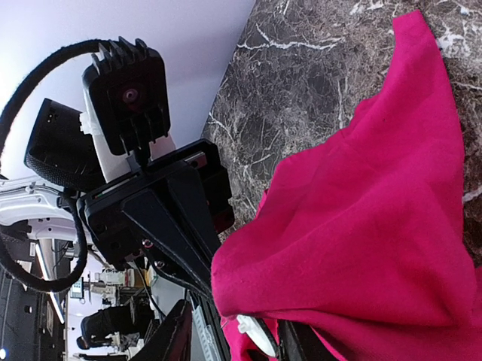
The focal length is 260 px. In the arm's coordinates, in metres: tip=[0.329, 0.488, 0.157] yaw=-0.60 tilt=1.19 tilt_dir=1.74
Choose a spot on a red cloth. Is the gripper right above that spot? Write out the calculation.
Red cloth: pixel (305, 256)
Where the gripper would land: (397, 274)
Error right in the picture ≈ 0.022 m, ignoring height (the point only appears left of the landing spot because of the viewpoint)
Error up in the picture ≈ 0.022 m
Picture right, in the arm's axes = (cos(yaw), sin(yaw)) = (cos(-0.60), sin(-0.60)) = (0.825, -0.565)
Picture up, in the arm's axes = (-sin(yaw), cos(yaw)) = (0.565, 0.825)
Move = error right * picture right + error up * picture up = 0.022 * (0.825, -0.565) + 0.022 * (0.565, 0.825) = (0.031, 0.006) m
Target = tip + move = (0.329, 0.488) + (0.031, 0.006) = (0.360, 0.494) m
Distance to move = sqrt(0.031^2 + 0.006^2) = 0.032 m
Lined up (within 0.02 m)? 0.032 >= 0.02, so no
